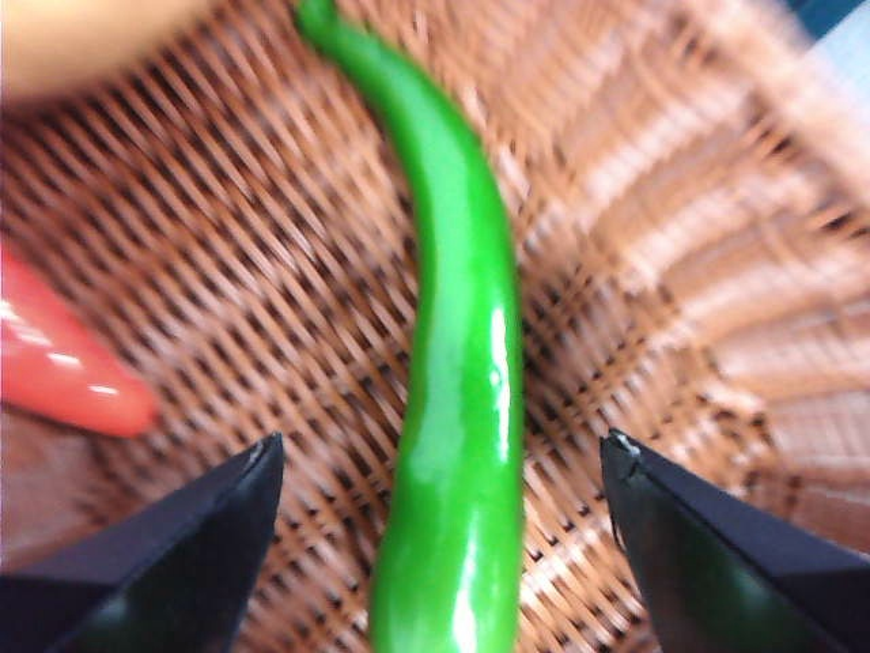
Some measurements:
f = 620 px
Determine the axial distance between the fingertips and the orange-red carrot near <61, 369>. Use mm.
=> Roughly 7 millimeters.
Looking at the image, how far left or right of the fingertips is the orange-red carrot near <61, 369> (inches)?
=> 3.2 inches left, more or less.
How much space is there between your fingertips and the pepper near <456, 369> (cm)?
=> It measures 1.8 centimeters.
